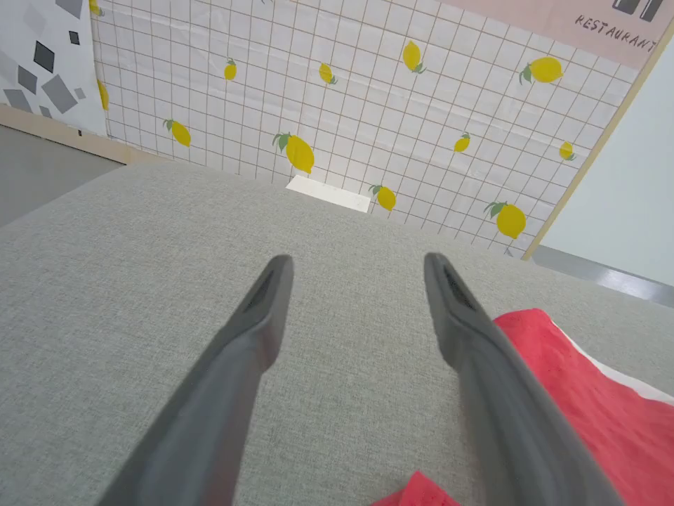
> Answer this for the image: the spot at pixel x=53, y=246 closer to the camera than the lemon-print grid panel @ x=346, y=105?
Yes
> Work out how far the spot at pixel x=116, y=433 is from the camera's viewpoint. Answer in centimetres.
17.5 centimetres
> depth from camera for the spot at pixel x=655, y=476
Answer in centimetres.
19.8 centimetres
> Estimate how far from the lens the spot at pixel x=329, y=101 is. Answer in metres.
0.804 metres
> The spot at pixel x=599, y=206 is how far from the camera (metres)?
0.990 metres
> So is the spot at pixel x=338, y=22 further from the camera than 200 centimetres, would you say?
No
